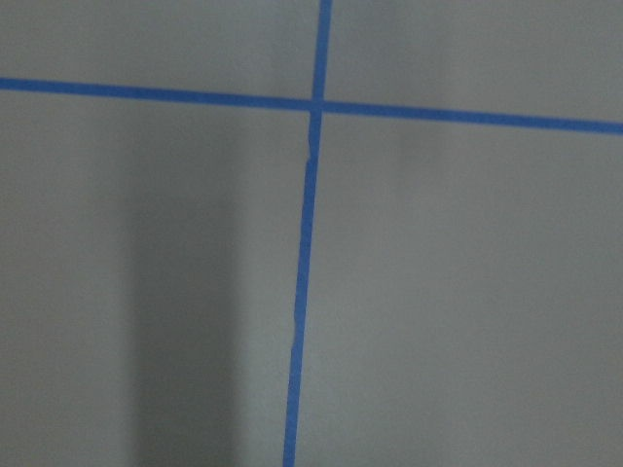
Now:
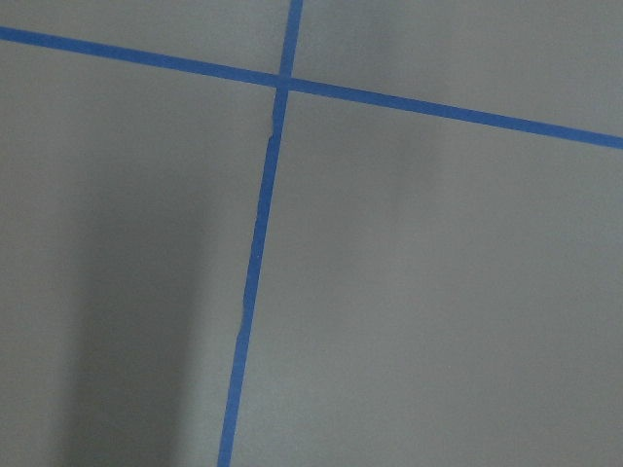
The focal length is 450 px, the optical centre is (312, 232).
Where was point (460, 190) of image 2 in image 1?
[496, 194]
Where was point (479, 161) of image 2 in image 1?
[513, 164]
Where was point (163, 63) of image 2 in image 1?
[202, 99]
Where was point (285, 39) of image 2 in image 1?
[315, 63]
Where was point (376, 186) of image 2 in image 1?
[412, 198]
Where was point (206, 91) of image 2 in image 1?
[244, 122]
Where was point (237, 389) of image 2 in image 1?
[295, 396]
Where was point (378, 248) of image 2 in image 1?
[418, 257]
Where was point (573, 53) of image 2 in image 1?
[605, 46]
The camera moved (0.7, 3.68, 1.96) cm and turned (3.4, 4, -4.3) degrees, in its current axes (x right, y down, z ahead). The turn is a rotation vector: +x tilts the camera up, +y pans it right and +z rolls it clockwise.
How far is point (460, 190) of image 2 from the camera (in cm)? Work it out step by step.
Same point in image 1: (496, 194)
Lens distortion: small
With the camera's turn undone = (496, 194) rotated by (-3.4, -4, 4.3) degrees = (461, 234)
Parallax in y = 234 - 190 = 44 px
Pixels from centre = 234 - 232 = 2 px
Depth = (focal length * move down - pixels from centre * move ahead) / parallax = (450 * 3.68 - 2 * 1.96) / 44 = (1656 - 3.92) / 44 = 1652.08 / 44 = 37.5 cm
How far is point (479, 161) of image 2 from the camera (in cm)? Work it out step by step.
Same point in image 1: (513, 164)
Lens distortion: small
With the camera's turn undone = (513, 164) rotated by (-3.4, -4, 4.3) degrees = (479, 206)
Parallax in y = 206 - 161 = 45 px
Pixels from centre = 206 - 232 = -26 px
Depth = (focal length * move down - pixels from centre * move ahead) / parallax = (450 * 3.68 - (-26) * 1.96) / 45 = (1656 - (-50.96)) / 45 = 1706.96 / 45 = 37.9 cm
